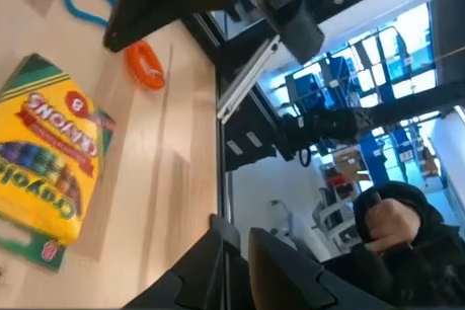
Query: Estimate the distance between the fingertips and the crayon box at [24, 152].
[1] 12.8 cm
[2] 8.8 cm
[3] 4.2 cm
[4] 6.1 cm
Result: [1] 12.8 cm
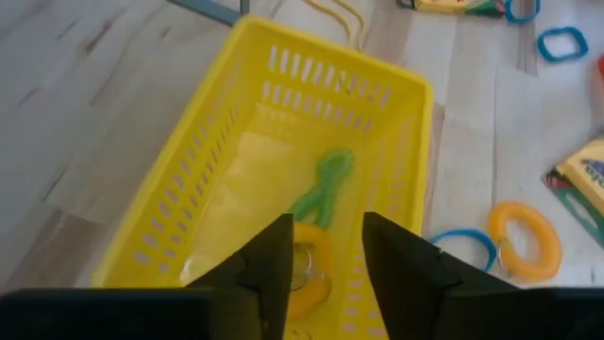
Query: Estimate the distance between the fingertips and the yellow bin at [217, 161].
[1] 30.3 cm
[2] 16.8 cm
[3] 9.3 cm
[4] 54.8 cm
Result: [3] 9.3 cm
